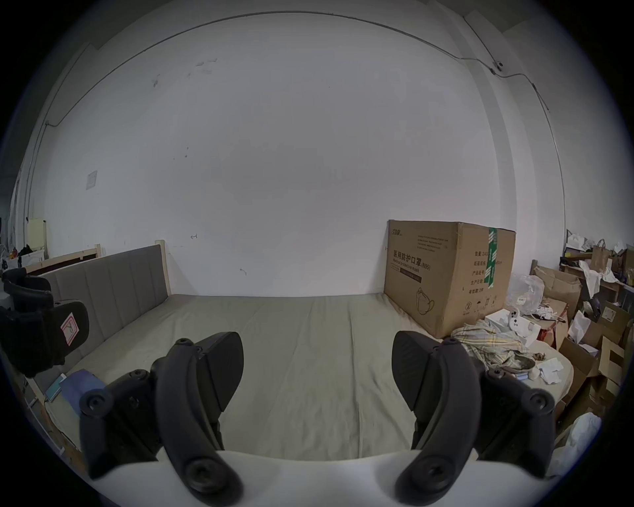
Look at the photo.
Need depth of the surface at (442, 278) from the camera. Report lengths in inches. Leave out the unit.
26.1

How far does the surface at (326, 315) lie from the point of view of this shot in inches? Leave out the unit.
36.1

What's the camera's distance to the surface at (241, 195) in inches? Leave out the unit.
40.8

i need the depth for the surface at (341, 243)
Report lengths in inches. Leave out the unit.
45.5

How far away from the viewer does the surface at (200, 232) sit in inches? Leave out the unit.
40.9

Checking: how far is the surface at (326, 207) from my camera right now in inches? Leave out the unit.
43.6

